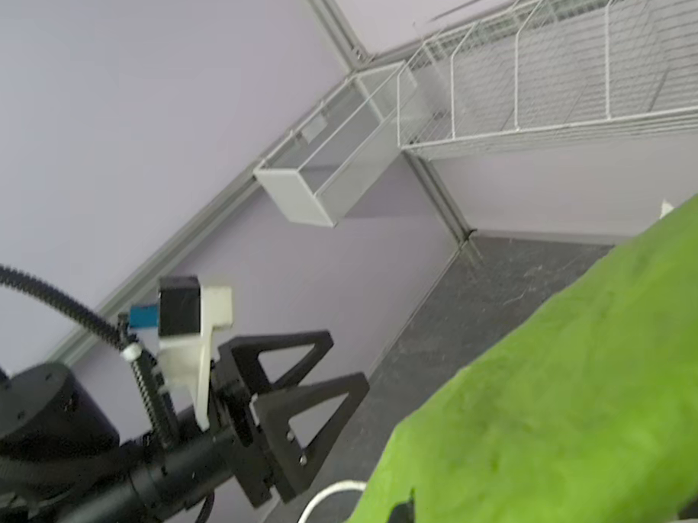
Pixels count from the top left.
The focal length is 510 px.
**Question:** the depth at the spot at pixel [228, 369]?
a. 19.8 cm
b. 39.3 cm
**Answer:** b

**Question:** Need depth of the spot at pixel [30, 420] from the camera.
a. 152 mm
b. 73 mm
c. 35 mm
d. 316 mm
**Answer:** d

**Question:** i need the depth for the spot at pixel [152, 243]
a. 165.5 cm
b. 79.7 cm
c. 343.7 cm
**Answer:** b

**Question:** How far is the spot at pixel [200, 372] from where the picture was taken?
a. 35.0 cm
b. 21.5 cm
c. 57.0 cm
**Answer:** a

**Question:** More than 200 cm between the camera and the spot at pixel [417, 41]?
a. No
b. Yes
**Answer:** a

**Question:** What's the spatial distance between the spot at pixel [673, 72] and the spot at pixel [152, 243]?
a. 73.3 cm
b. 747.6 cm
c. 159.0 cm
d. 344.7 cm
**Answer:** a

